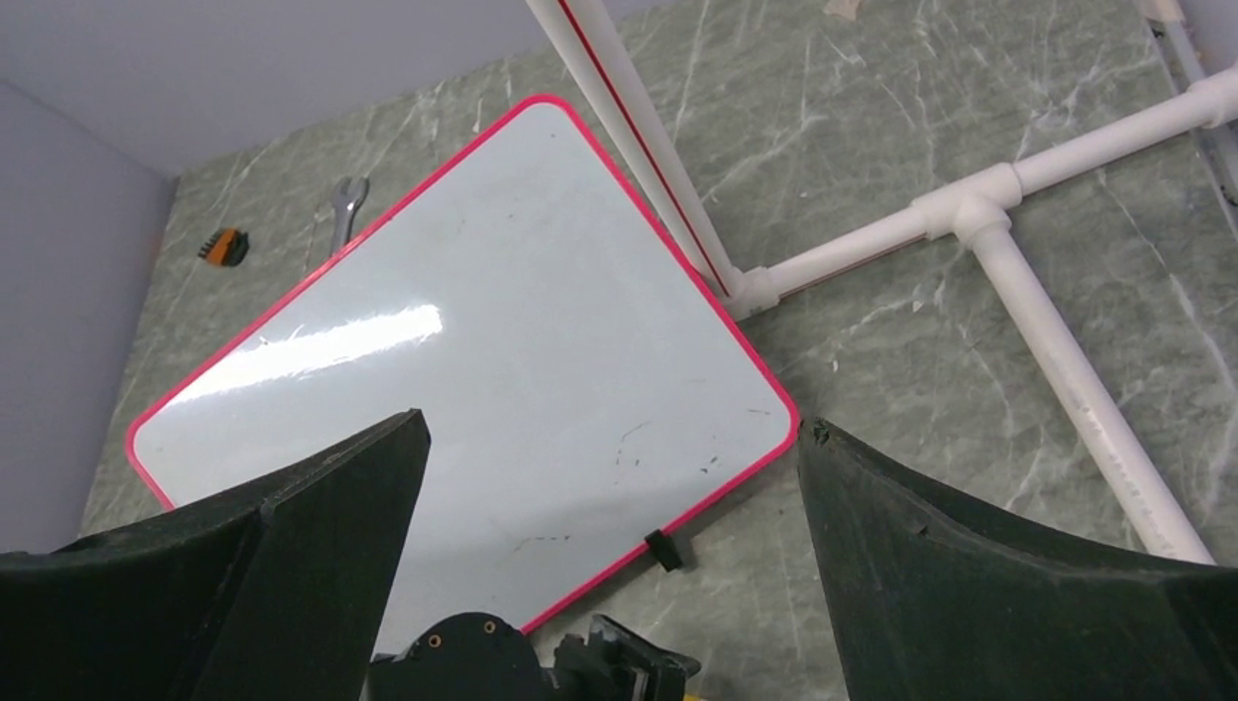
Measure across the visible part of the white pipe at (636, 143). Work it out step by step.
Actual span: about 2.4 cm
Edge pixels: (620, 154), (664, 127)
Span in pixels = sqrt((664 - 620)^2 + (154 - 127)^2) = 52 px
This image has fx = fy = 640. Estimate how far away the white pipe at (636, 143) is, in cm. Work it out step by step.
Depth = focal length * actual span / span in pixels = 640 * 2.4 / 52 = 29.5 cm
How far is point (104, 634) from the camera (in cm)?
6.1
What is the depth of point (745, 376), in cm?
43.6
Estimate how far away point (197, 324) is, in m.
0.768
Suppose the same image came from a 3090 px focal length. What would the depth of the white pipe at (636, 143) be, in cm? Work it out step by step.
Depth = focal length * actual span / span in pixels = 3090 * 2.4 / 52 = 142.6 cm
